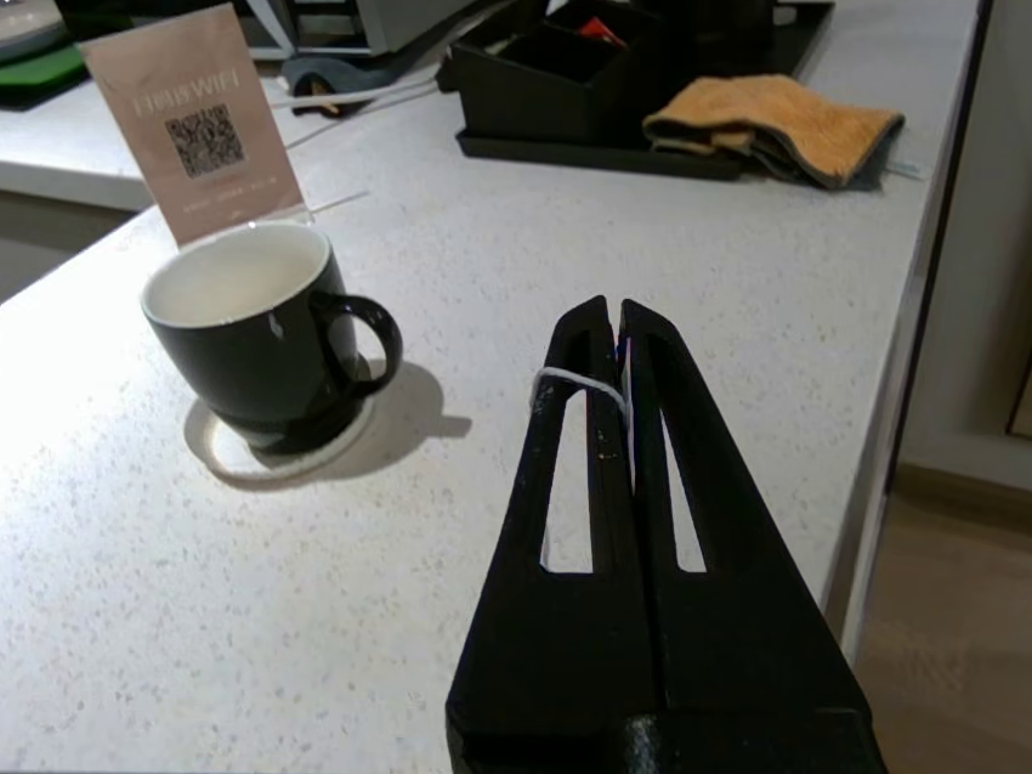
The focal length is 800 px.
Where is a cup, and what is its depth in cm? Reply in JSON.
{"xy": [256, 368], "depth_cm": 36.6}
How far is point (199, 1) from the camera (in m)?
0.850
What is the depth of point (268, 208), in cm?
60.5
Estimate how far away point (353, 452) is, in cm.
41.3
